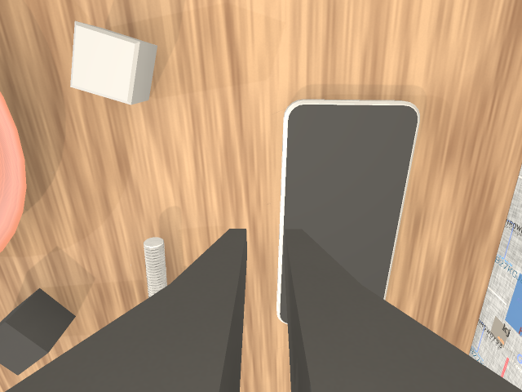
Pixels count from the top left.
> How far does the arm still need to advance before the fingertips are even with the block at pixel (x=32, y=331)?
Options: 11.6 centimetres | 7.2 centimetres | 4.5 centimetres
4.5 centimetres
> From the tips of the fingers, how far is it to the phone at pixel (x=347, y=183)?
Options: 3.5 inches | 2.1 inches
3.5 inches
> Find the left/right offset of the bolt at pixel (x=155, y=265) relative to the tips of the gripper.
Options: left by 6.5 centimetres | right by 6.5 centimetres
left by 6.5 centimetres
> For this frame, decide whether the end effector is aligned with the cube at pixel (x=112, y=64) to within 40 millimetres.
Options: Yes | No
No
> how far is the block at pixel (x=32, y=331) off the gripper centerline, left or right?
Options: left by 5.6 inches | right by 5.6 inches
left by 5.6 inches
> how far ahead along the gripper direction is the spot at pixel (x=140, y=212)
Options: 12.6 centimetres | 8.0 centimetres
8.0 centimetres
